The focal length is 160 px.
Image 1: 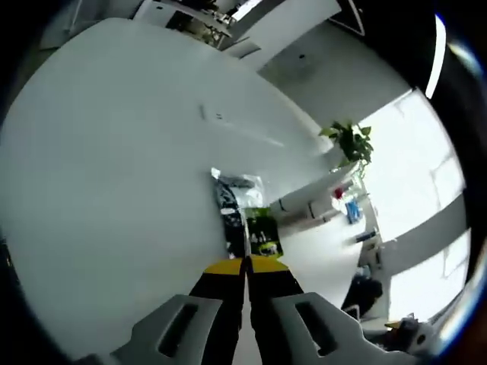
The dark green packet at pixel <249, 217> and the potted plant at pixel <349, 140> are 34.7 inches apart.
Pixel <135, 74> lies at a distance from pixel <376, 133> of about 104.5 inches.
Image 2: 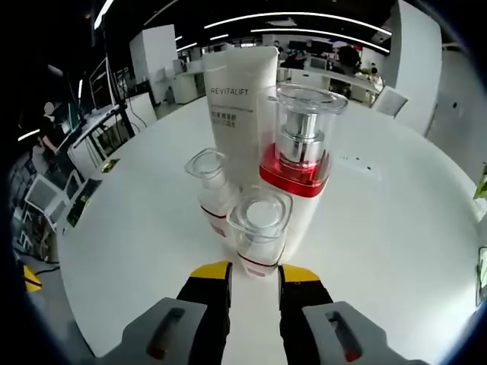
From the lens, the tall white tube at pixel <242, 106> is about 3.3 inches away.
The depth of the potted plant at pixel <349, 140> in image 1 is 31.8 inches.
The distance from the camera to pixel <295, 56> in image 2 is 59.9 inches.
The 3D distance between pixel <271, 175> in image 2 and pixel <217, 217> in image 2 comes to 2.3 inches.
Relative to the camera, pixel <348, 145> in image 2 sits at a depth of 12.6 inches.
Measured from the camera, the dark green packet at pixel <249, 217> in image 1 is 9.7 inches away.
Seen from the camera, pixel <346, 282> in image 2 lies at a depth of 5.5 inches.
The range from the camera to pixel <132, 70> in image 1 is 8.0 inches.
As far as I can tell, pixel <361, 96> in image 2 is 114.5 inches from the camera.
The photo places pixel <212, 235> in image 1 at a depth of 7.7 inches.
